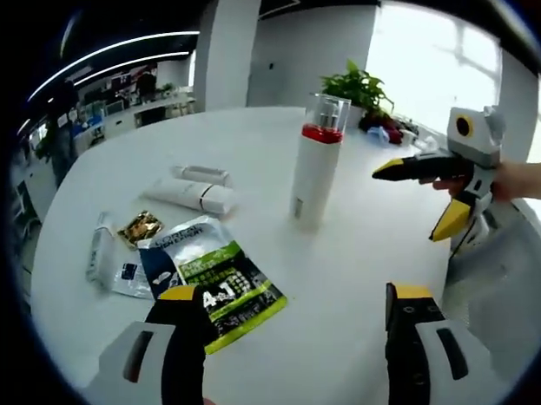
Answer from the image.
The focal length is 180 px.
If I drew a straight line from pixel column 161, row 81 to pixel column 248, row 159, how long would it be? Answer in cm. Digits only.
559.4
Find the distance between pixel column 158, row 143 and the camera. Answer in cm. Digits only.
49.3
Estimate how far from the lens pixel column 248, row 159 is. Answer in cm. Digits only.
40.4
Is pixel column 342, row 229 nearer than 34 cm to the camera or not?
yes
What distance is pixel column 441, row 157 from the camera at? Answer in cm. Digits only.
15.4
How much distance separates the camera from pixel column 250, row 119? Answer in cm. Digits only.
76.9
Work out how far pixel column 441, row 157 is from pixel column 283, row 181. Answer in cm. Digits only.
26.6
